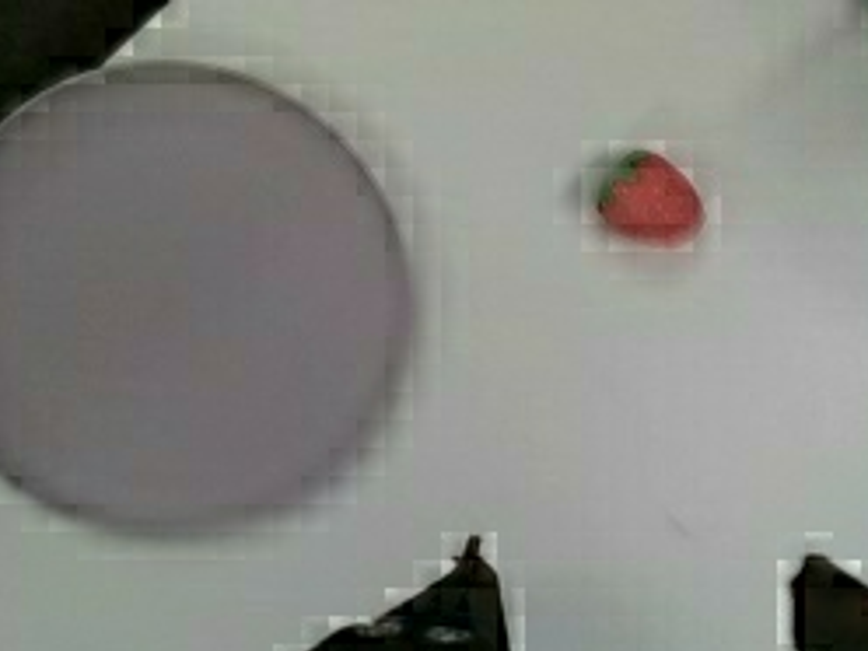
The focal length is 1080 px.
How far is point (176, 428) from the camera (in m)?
0.487
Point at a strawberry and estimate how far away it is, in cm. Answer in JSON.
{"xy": [652, 208], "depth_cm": 52.2}
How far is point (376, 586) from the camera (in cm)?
51.5
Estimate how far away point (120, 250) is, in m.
0.476
